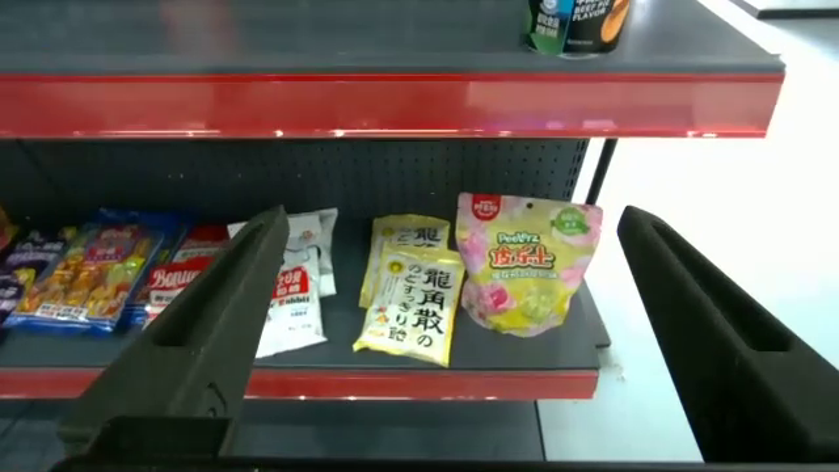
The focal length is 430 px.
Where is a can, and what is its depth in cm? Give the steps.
Pixel: (574, 26)
Edges: (526, 28), (622, 28)
Span in pixels = 622 − 526 = 96 px
Physical span ≈ 5.7 cm
Distance from the camera = focal length × physical span / span in pixels = 430 × 5.7 / 96 = 25.5 cm
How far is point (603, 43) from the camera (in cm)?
26.6
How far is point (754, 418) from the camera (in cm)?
7.2
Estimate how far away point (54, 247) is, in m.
0.725
